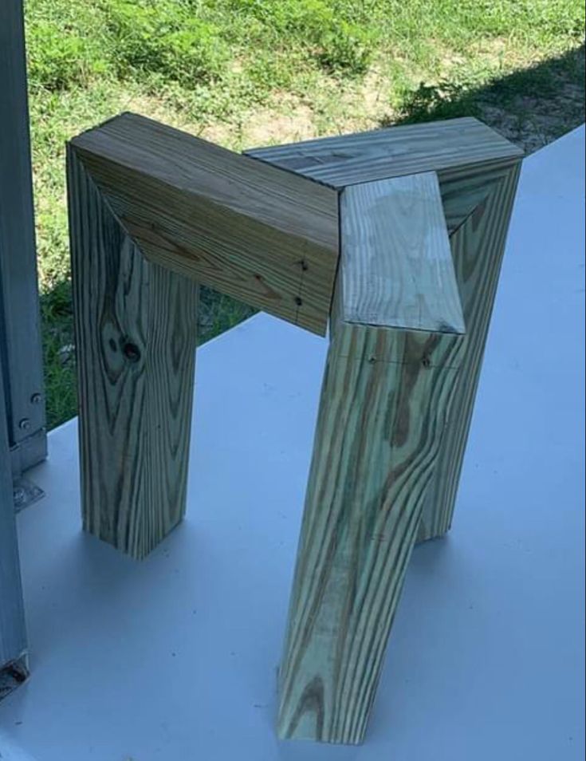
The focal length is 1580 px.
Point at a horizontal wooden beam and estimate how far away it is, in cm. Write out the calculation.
Position in the image: (391, 151)
Opposite edges: (248, 153), (516, 146)
Apparent size = sqrt((516 - 248)^2 + (153 - 146)^2) = 268 px
Actual size ≈ 25.1 cm
Distance from the camera = focal length * actual size / apparent size = 1580 * 25.1 / 268 = 148.0 cm
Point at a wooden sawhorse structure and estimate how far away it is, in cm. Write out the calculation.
Position in the image: (307, 272)
Opposite edges: (264, 152), (350, 741)
Apparent size = sqrt((350 - 264)^2 + (741 - 152)^2) = 595 px
Actual size ≈ 53.2 cm
Distance from the camera = focal length * actual size / apparent size = 1580 * 53.2 / 595 = 141.3 cm
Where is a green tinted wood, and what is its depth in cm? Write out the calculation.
Position in the image: (128, 376)
Opposite edges: (71, 149), (144, 554)
Apparent size = sqrt((144 - 71)^2 + (554 - 149)^2) = 412 px
Actual size ≈ 40.4 cm
Distance from the camera = focal length * actual size / apparent size = 1580 * 40.4 / 412 = 154.9 cm
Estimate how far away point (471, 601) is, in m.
1.668
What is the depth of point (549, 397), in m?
2.006
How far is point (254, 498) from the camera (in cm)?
174.8
